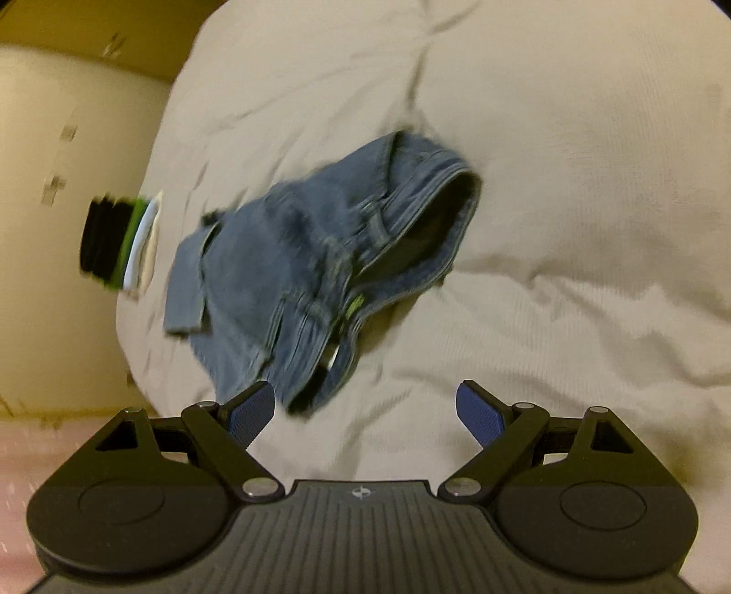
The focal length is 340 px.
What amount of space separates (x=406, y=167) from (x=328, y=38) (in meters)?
0.387

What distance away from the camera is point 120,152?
4.898 ft

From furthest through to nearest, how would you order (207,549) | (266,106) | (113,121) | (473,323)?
(113,121) → (266,106) → (473,323) → (207,549)

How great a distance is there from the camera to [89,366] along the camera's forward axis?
5.008 feet

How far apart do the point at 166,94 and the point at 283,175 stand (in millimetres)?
2003

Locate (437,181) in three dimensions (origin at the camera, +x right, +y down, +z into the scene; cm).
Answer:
(5.4, -10.3, 25.1)

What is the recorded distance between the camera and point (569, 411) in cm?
19.1

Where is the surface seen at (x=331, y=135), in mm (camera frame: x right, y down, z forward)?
(-48, -239, 416)

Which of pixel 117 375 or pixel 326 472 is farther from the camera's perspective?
pixel 117 375

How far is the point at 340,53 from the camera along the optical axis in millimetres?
422

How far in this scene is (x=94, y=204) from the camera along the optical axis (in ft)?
2.267

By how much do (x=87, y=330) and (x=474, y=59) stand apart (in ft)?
7.012

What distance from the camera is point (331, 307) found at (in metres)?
0.318

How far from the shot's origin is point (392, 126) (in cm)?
34.4

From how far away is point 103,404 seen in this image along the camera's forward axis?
62.83 inches

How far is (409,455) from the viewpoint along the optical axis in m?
0.266

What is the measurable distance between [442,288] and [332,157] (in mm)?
250

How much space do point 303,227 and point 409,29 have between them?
1.016ft

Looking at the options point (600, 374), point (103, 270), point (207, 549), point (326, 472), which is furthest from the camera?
point (103, 270)

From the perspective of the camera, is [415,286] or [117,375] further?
[117,375]

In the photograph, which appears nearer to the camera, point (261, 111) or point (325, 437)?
point (325, 437)

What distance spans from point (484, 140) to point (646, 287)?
0.174 m

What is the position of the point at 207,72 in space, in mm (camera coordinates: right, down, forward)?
(-464, -706, 747)
